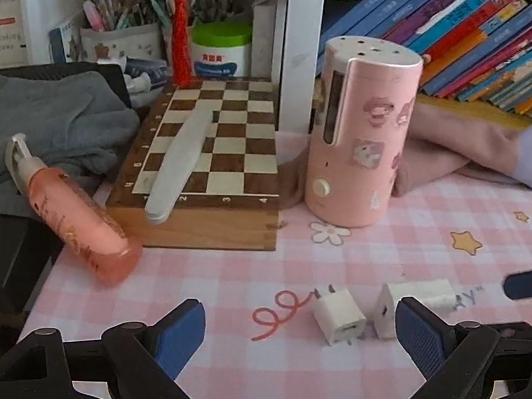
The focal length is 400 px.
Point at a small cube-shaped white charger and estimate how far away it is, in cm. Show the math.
Pixel: (339, 316)
Edges: (317, 323), (357, 304)
Apparent size = √((357 - 317)² + (323 - 304)²) = 44 px
Physical size ≈ 3.1 cm
Depth = focal length × physical size / apparent size = 400 × 3.1 / 44 = 28.2 cm
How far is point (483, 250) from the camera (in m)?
0.367
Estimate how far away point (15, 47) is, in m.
0.482
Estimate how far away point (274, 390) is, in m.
0.241
